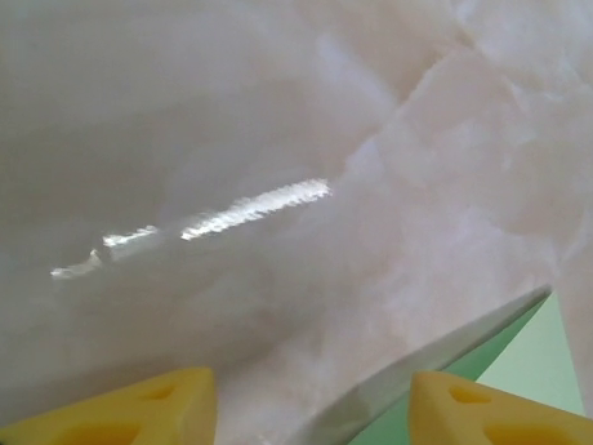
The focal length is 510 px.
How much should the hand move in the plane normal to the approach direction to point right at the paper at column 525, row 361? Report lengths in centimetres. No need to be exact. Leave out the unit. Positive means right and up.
[6, -3]
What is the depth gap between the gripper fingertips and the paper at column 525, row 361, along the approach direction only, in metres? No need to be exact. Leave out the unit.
0.04
